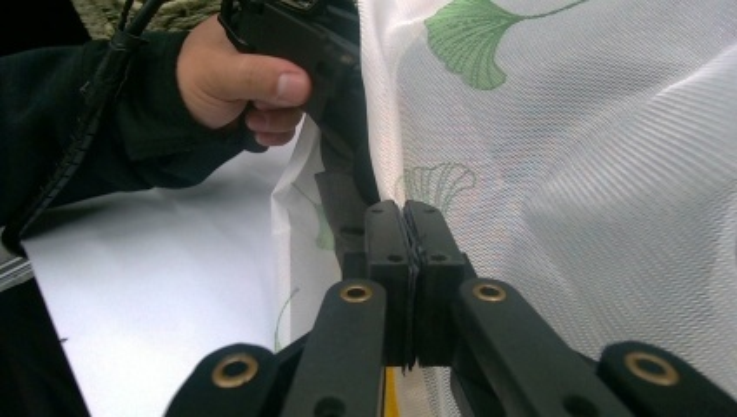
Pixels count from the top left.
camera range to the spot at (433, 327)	82 millimeters
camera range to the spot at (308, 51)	188 millimeters
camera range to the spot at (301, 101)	197 millimeters
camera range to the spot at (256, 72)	190 millimeters
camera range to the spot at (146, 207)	297 millimeters
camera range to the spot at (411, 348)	86 millimeters
